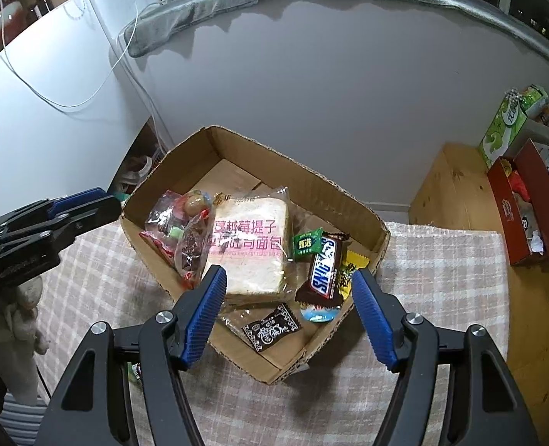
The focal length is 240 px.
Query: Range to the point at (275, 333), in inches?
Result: 8.1 inches or so.
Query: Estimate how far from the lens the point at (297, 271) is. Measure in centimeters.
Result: Its depth is about 21.5 centimeters.
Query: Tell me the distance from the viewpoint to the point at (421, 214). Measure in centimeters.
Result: Close to 76.0 centimeters.
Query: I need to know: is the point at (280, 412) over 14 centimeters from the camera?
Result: yes
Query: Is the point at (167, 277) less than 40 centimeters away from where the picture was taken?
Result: yes
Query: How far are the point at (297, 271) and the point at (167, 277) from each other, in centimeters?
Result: Somewhere around 13.1 centimeters.
